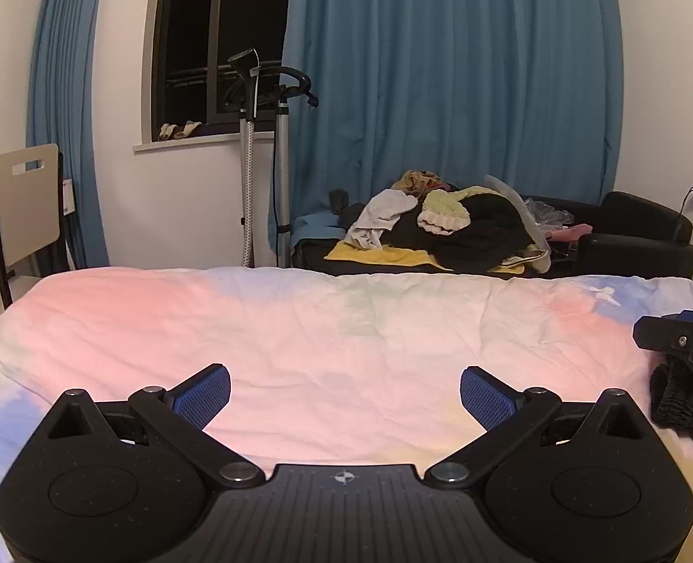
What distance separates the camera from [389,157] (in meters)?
1.43

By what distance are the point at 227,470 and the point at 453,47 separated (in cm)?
163.7

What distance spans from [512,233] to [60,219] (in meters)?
1.58

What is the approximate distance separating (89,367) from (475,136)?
156.4 cm

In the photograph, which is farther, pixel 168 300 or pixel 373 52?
pixel 373 52

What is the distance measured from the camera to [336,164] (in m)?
1.44

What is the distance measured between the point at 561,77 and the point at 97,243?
2.44 meters

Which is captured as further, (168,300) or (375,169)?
(375,169)

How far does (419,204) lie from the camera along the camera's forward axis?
120.7cm

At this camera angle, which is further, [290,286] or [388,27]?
[388,27]

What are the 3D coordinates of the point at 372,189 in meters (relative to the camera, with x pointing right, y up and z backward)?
(0.110, 0.388, -1.479)

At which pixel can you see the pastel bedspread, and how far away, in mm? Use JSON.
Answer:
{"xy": [349, 335], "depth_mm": 420}

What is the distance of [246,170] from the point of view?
116.5 centimetres

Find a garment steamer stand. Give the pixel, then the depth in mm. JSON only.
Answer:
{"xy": [284, 165], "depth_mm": 1125}

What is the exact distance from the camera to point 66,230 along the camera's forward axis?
1.36 meters

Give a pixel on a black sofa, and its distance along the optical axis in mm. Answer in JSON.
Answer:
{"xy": [636, 244], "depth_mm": 855}

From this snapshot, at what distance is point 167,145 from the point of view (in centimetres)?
141.8

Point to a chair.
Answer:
(24, 211)

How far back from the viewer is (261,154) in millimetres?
1350

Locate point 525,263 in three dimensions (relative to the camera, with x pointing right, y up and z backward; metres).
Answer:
(0.599, 0.062, -1.093)

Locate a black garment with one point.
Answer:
[688, 407]

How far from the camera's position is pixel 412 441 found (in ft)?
0.93
